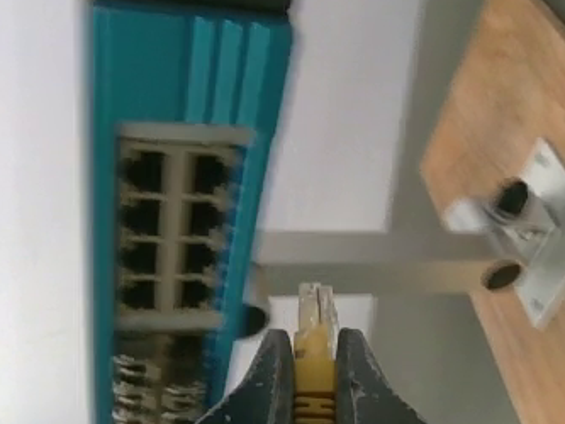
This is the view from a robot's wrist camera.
- Out of point (358, 287) and point (9, 336), which one is the farther away?
- Point (9, 336) is further.
- Point (114, 377): more than 4 inches from the lens or not? Reply YES or NO.
- YES
- distance camera point (77, 304)
Answer in inches.
- It's roughly 34.5 inches from the lens.
- Estimate how far from the lens point (75, 55) is. Answer in inches.
- Maybe 30.7 inches.
- Estimate how far from the lens point (409, 311) is. Answer in inches.
- Estimated at 28.9 inches.
- how far away is point (445, 177) from the camera in this shot
Answer in inches.
- 25.1 inches from the camera.
